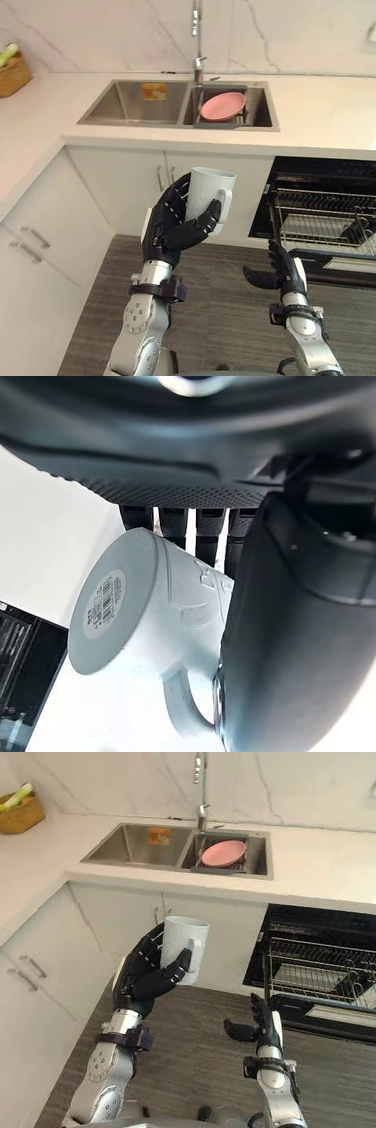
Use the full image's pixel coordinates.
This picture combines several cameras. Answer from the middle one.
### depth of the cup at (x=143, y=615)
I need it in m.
About 0.082 meters.

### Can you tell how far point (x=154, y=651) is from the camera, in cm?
I'd say 8.5 centimeters.

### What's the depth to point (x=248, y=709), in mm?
Approximately 61 millimeters.

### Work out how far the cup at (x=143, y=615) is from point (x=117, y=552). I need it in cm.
I'd say 4.6 centimeters.

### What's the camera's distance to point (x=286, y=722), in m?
Around 0.058 meters.

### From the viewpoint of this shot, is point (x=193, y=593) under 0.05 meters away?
no

